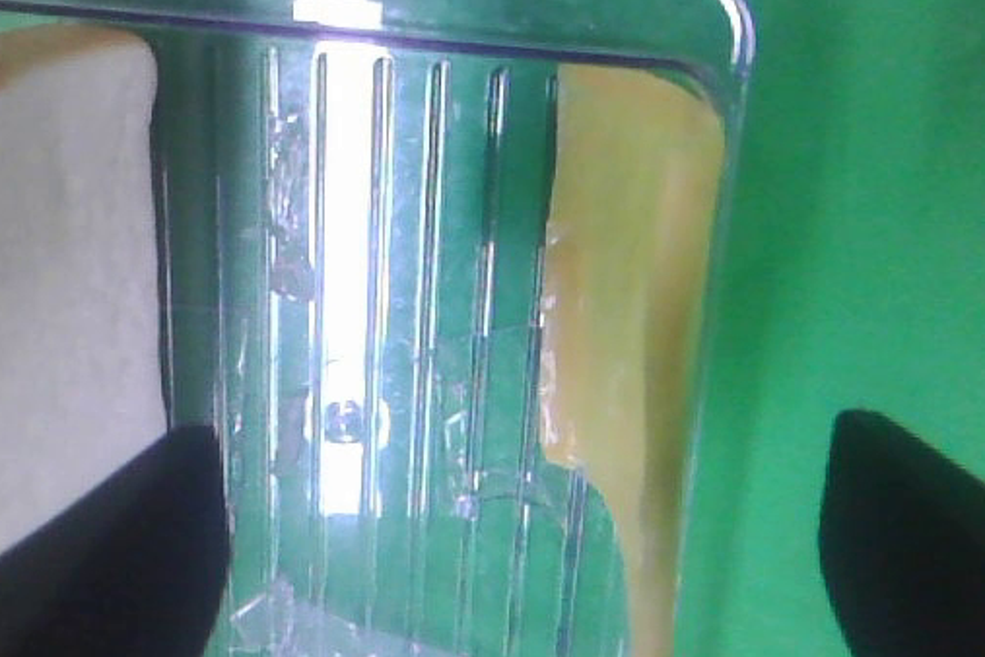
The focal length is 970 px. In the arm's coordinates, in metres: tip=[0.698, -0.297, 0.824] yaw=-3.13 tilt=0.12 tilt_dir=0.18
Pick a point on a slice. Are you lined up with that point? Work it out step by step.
Slice: pixel (638, 173)
Where the gripper would land: (551, 261)
Offset right in the picture ≈ 0.015 m
Offset up in the picture ≈ 0.024 m
Picture right, in the arm's axes = (cos(yaw), sin(yaw)) = (cos(-3.13), sin(-3.13)) = (-1.000, -0.012)
Picture up, in the arm's axes = (-sin(yaw), cos(yaw)) = (0.012, -1.000)
Move = offset right × picture right + offset up × picture up = 0.015 × (-1.000, -0.012) + 0.024 × (0.012, -1.000) = (-0.015, -0.024) m
Goal = tip + move = (0.698, -0.297) + (-0.015, -0.024) = (0.683, -0.321) m
Length of the move = √((-0.015)² + (-0.024)²) = 0.028 m
Lined up (within 0.02 m)? 0.028 ≥ 0.02, so no
